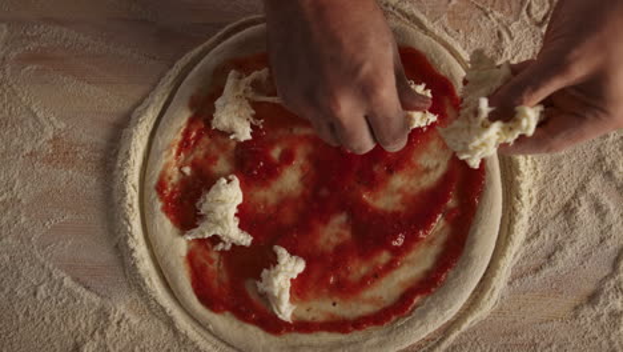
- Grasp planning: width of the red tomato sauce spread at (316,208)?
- about 23.7 centimeters
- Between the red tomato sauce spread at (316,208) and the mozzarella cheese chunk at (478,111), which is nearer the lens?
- the mozzarella cheese chunk
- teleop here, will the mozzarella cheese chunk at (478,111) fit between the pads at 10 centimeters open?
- yep
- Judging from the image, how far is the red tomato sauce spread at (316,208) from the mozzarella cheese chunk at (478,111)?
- about 18.8 centimeters
